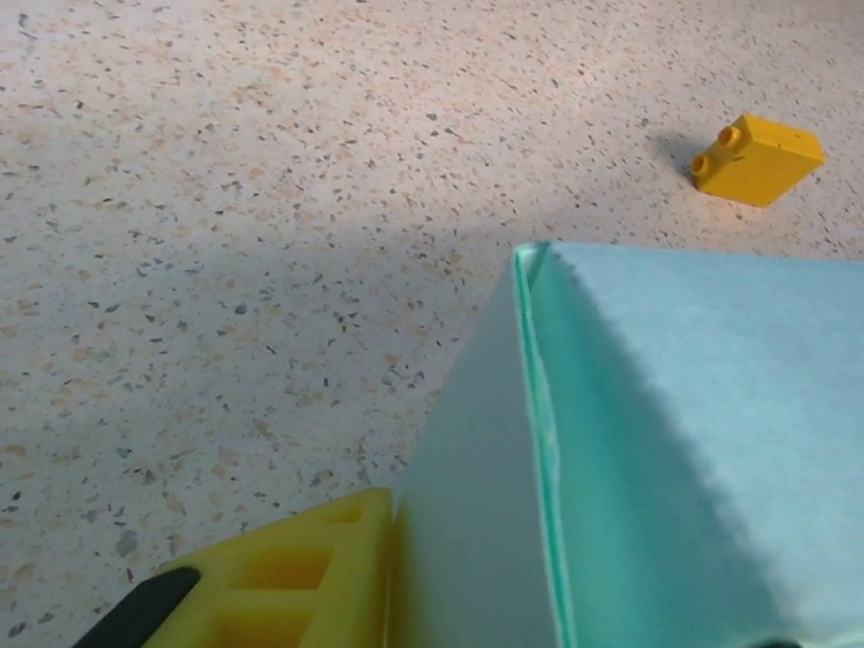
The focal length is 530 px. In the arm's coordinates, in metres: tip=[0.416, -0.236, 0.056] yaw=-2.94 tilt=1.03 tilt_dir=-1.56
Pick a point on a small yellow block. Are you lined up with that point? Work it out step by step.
Small yellow block: at (758, 158)
Where the gripper would land if lowered straight down: (439, 516)
Gap right in the image: about 0.143 m
Gap up in the image: about 0.150 m
Image right, in the arm's axes = (cos(yaw), sin(yaw)) = (cos(-2.94), sin(-2.94)) = (-0.980, -0.200)
Image up, in the arm's axes = (-sin(yaw), cos(yaw)) = (0.200, -0.980)
Move = gap right * image right + gap up * image up = 0.143 * (-0.980, -0.200) + 0.150 * (0.200, -0.980) = (-0.110, -0.176) m
Target = tip + move = (0.416, -0.236) + (-0.110, -0.176) = (0.306, -0.412) m
Length of the move = sqrt((-0.110)^2 + (-0.176)^2) = 0.208 m
Lined up (within 0.02 m)? 0.208 >= 0.02, so no
